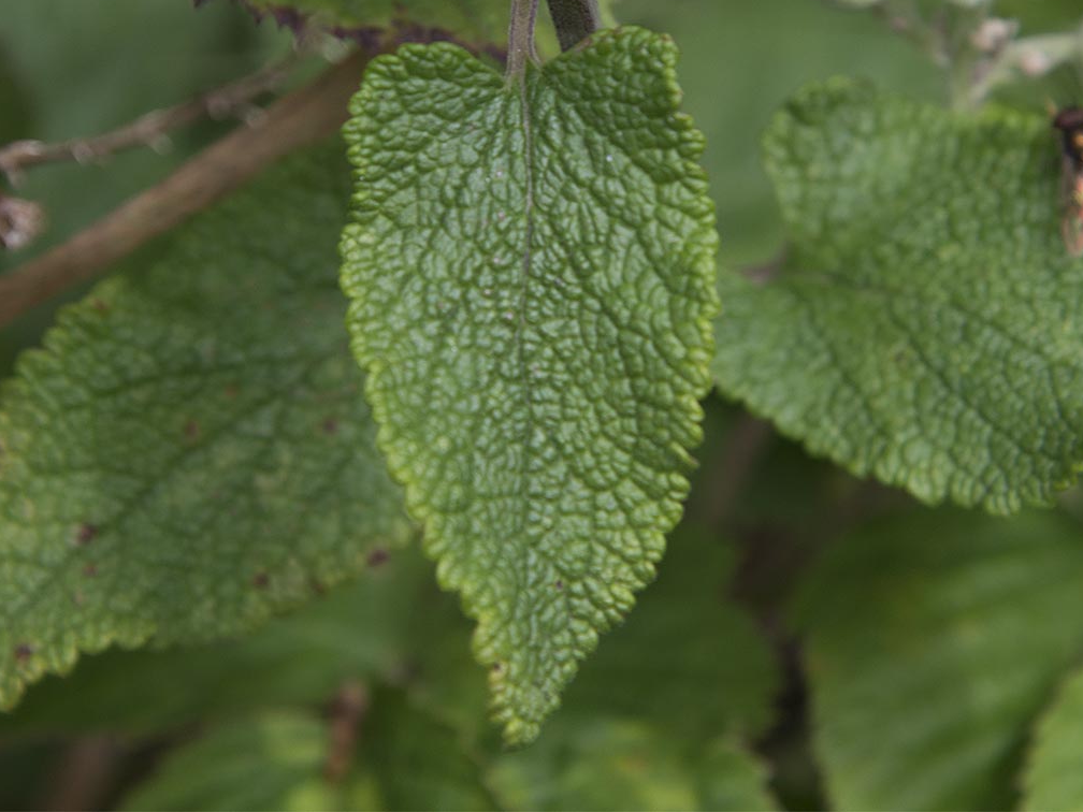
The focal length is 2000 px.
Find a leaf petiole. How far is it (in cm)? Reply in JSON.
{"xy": [523, 22], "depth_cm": 11.3}
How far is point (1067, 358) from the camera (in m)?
0.123
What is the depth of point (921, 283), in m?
0.129
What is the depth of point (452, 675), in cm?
15.4
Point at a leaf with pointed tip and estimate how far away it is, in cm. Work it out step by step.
Location: (532, 331)
Edges: (532, 69), (537, 728)
Size in pixels = √((537 - 532)² + (728 - 69)²) = 659 px
Real size ≈ 3.6 cm
Depth = focal length × real size / size in pixels = 2000 × 3.6 / 659 = 10.9 cm
